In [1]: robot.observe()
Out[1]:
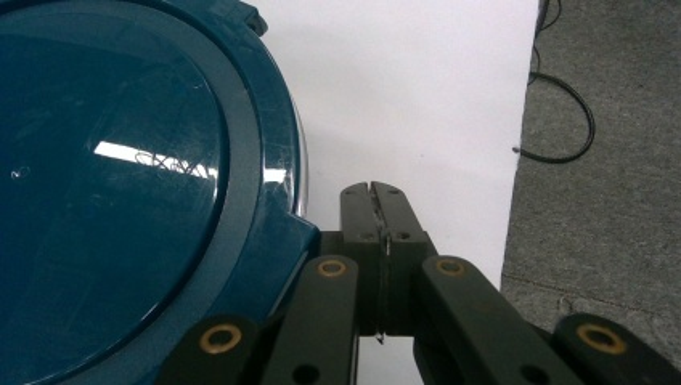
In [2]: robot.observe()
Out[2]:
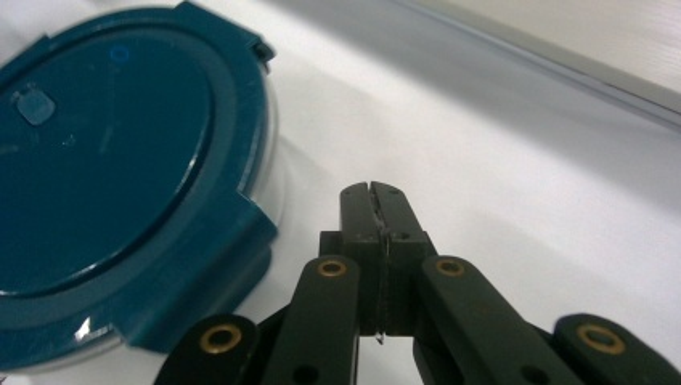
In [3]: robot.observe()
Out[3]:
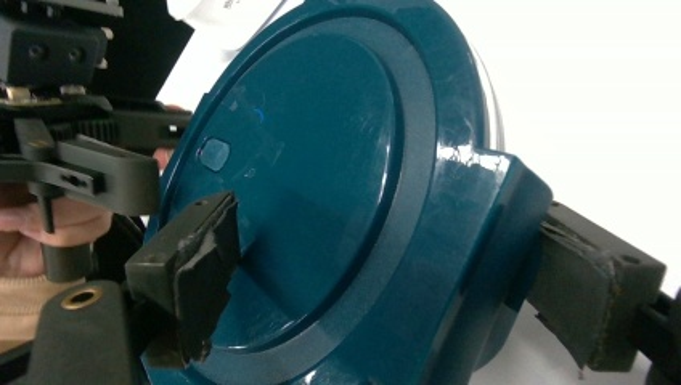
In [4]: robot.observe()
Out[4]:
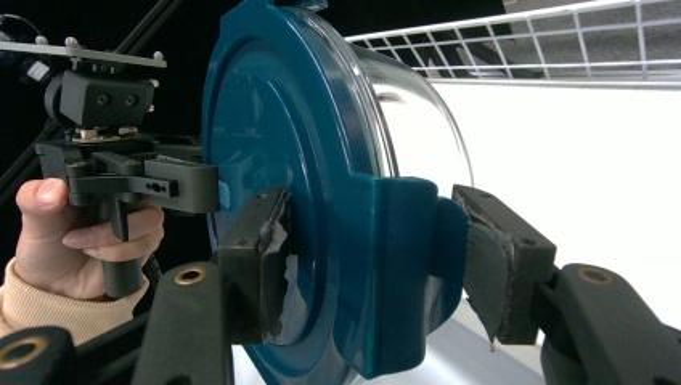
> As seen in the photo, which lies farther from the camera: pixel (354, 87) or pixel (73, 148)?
Pixel (73, 148).
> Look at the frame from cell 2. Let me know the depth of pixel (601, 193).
Approx. 16 cm.
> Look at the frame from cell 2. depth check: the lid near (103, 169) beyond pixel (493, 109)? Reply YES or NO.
NO.
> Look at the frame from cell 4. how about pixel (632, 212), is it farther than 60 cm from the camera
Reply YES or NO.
NO.
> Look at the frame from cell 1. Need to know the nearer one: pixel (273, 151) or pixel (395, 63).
Pixel (273, 151).
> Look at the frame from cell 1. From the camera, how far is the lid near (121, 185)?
Approx. 9 cm.
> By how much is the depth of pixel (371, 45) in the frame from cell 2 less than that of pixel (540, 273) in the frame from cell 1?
71 cm.
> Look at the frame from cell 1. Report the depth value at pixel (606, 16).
Approx. 117 cm.
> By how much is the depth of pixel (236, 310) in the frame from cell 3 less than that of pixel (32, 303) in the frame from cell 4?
16 cm.
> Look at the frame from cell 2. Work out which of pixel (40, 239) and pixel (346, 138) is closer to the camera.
Pixel (40, 239).
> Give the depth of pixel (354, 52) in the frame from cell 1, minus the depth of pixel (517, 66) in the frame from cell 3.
4 cm.
